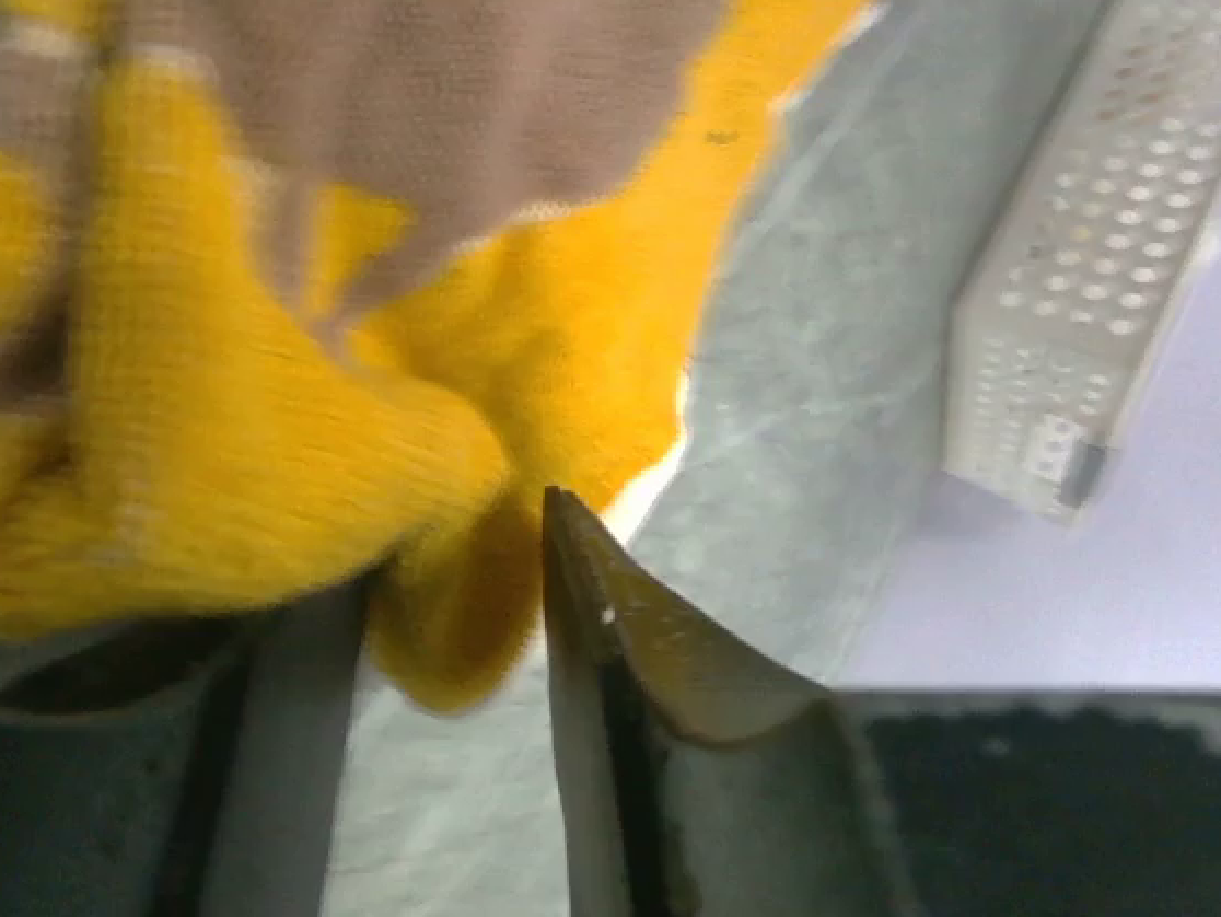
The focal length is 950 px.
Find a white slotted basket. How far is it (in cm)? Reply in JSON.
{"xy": [1101, 248], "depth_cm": 43.4}
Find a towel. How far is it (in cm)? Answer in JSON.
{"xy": [359, 152], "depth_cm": 10.9}
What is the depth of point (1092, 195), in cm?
44.9
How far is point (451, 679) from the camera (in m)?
0.14
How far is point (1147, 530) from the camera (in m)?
0.58
